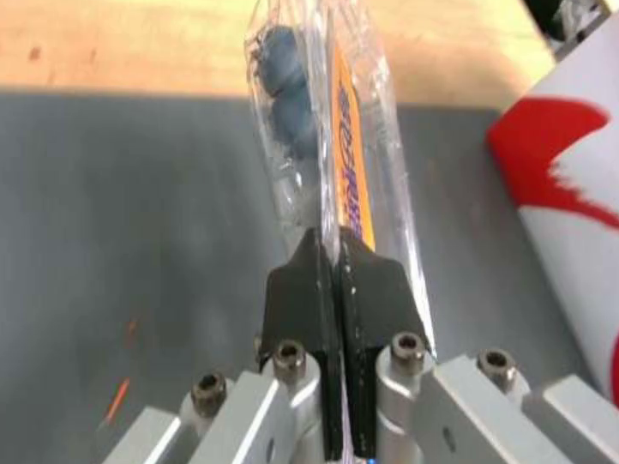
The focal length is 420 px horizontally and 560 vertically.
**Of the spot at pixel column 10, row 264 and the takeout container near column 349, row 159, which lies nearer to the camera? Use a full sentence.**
Looking at the spot at pixel column 10, row 264 and the takeout container near column 349, row 159, what sits nearer the lens is the takeout container near column 349, row 159.

